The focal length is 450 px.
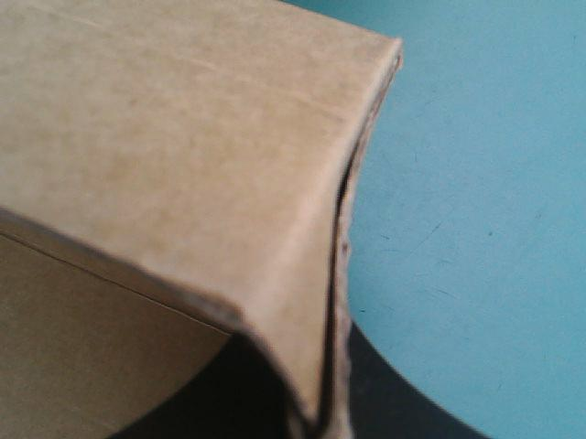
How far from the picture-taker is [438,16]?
1.183ft

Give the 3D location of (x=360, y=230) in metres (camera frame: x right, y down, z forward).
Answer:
(0.050, 0.024, 0.334)

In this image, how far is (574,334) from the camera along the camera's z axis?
0.314 meters

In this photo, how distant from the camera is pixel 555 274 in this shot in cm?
32.1

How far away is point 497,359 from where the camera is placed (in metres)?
0.314

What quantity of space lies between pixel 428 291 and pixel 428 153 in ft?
0.335

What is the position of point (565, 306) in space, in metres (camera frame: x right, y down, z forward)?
(0.190, 0.075, 0.317)

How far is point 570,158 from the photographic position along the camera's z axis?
334 mm

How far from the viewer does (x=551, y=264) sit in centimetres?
32.2

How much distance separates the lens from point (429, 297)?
0.323 meters

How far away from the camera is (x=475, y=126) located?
0.342 metres

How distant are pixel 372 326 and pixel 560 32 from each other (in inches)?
10.54

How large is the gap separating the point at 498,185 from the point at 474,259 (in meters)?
0.058

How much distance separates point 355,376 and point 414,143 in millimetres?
286

